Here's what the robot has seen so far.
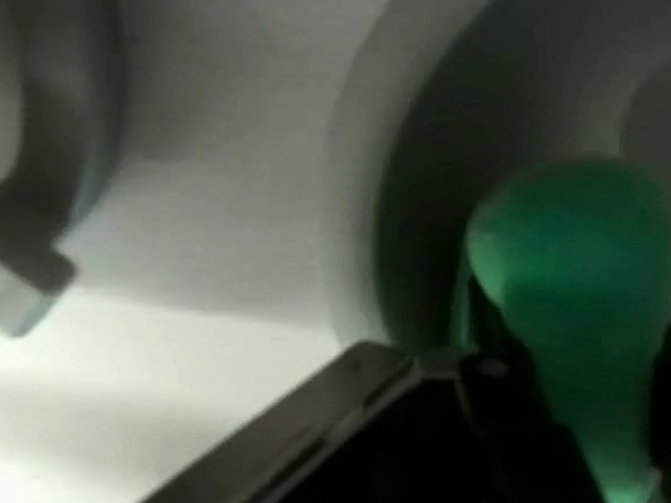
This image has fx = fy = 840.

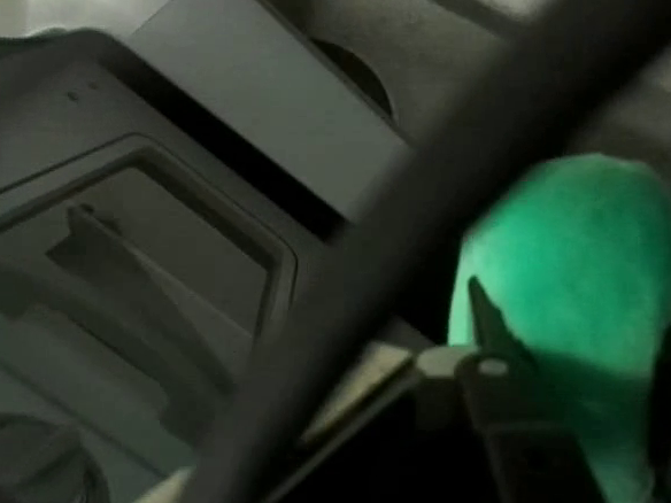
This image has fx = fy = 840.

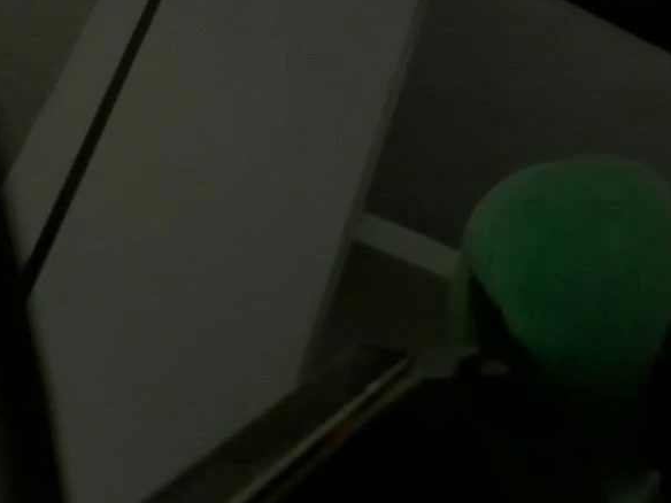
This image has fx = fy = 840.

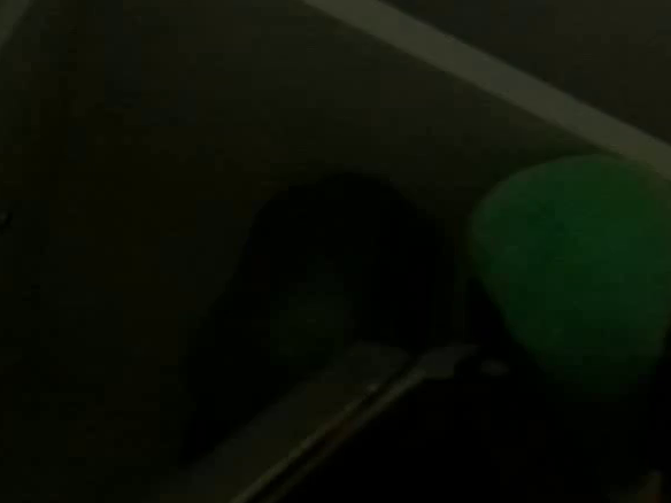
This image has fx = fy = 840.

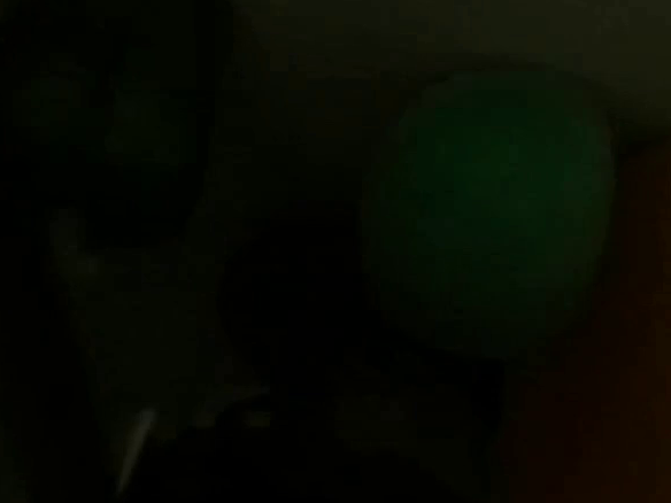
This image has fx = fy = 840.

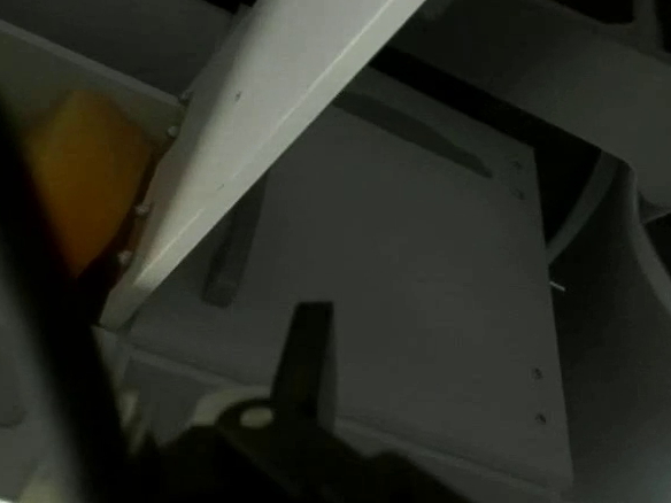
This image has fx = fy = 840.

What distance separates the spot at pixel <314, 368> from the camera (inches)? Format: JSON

{"value_in": 5.2}

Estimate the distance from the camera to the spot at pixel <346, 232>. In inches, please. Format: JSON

{"value_in": 18.7}

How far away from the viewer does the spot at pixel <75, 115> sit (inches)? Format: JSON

{"value_in": 19.2}

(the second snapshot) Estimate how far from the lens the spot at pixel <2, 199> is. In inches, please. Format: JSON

{"value_in": 14.7}

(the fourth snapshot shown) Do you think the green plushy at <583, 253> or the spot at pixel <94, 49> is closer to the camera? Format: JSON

{"value": "green plushy at <583, 253>"}

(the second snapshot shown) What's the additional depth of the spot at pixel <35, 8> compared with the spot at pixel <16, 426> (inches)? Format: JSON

{"value_in": 6.6}

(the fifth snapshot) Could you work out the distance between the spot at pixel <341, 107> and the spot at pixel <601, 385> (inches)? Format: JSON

{"value_in": 3.8}

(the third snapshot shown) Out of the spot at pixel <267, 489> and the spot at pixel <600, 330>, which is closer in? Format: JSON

{"value": "spot at pixel <267, 489>"}

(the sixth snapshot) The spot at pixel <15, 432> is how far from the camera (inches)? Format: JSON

{"value_in": 12.4}

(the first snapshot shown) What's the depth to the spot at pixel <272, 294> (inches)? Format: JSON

{"value_in": 6.8}

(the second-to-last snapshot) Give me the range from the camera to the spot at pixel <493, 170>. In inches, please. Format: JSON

{"value_in": 7.0}

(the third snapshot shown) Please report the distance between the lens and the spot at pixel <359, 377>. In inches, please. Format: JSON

{"value_in": 4.9}

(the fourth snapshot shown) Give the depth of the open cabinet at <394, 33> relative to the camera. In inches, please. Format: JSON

{"value_in": 6.0}

